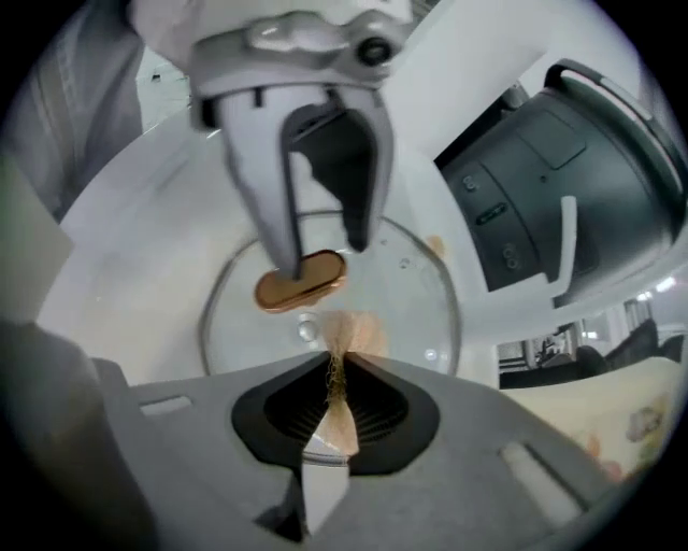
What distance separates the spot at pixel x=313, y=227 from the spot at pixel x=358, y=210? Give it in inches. Roughly 7.2 in.
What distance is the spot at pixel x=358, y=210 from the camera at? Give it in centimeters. Roughly 10.9 cm.
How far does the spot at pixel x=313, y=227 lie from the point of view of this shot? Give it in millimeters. Roughly 279 mm.
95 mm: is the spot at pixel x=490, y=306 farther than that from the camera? Yes.
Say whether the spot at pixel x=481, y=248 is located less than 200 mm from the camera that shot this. No.
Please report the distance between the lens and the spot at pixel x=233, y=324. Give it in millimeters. Roughly 200 mm.
